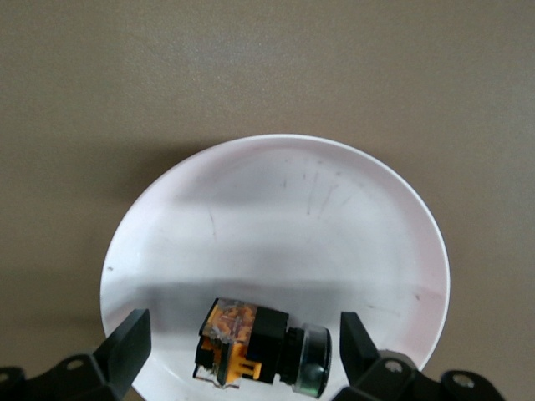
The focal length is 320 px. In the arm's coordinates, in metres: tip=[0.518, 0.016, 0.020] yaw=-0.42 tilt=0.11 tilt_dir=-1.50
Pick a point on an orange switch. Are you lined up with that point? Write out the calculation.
Orange switch: at (259, 342)
Going straight down, the gripper lands at: (248, 295)
Error right in the picture: about 0.005 m
Error up in the picture: about -0.010 m
Picture right, in the arm's axes = (cos(yaw), sin(yaw)) = (cos(-0.42), sin(-0.42)) = (0.913, -0.408)
Picture up, in the arm's axes = (-sin(yaw), cos(yaw)) = (0.408, 0.913)
Move = error right * picture right + error up * picture up = 0.005 * (0.913, -0.408) + (-0.010) * (0.408, 0.913) = (0.000, -0.011) m
Target = tip + move = (0.518, 0.016) + (0.000, -0.011) = (0.518, 0.005) m
Length of the move = sqrt(0.000^2 + (-0.011)^2) = 0.011 m
Lined up (within 0.02 m)? 0.011 < 0.02, so yes
